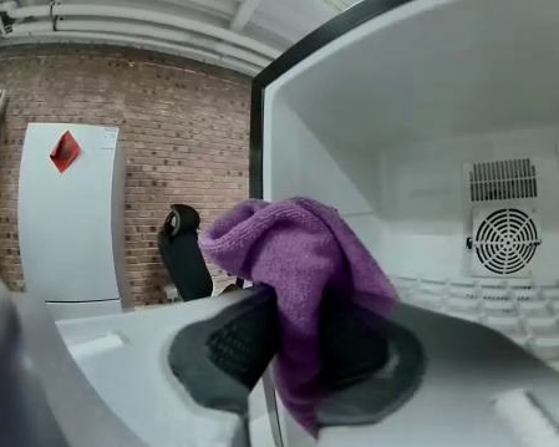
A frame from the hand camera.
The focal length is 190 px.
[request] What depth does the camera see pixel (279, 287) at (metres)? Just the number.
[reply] 0.093
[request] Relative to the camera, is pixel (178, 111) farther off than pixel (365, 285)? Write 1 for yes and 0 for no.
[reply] 1
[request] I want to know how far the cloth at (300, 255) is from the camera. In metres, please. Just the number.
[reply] 0.088
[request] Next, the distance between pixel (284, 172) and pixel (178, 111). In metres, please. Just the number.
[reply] 1.646
